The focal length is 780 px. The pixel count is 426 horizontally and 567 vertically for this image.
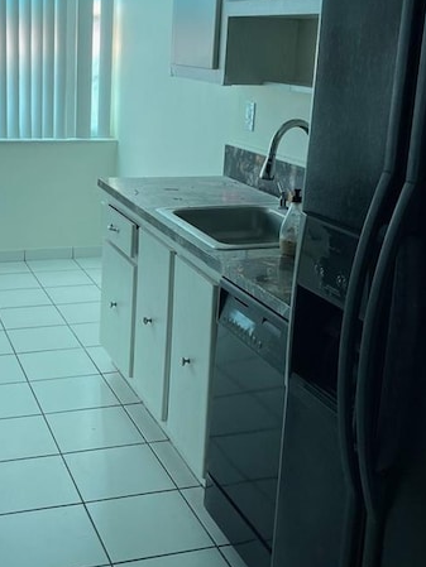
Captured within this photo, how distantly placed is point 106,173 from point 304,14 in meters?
3.07

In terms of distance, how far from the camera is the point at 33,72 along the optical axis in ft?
16.5

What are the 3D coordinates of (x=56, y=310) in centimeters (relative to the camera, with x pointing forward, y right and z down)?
(442, -90, 15)

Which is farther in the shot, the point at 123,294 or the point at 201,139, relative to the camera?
the point at 201,139

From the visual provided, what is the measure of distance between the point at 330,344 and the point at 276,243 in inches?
48.1

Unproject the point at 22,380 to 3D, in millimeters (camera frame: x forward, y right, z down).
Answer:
(3508, -868, 443)

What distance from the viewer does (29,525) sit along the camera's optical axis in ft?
8.20

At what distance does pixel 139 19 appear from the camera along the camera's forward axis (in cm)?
473

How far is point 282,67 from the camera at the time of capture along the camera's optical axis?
310 cm

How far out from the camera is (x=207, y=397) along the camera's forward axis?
2541 millimetres

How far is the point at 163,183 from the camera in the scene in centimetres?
337

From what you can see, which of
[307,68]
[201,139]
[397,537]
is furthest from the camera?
[201,139]

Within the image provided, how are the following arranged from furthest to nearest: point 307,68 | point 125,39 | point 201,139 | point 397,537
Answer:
point 125,39, point 201,139, point 307,68, point 397,537

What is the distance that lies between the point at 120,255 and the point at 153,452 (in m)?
0.82

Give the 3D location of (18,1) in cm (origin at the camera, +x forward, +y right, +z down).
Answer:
(484, -125, -182)

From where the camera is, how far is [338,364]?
1.54 m

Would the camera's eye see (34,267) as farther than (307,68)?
Yes

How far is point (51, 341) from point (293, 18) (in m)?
2.00

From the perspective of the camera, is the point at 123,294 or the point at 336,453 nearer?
the point at 336,453

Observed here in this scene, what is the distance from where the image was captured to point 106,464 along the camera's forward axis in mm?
2887

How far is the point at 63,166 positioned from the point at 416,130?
13.9 ft

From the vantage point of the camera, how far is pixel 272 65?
10.1 feet

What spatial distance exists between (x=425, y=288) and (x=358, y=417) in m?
0.26
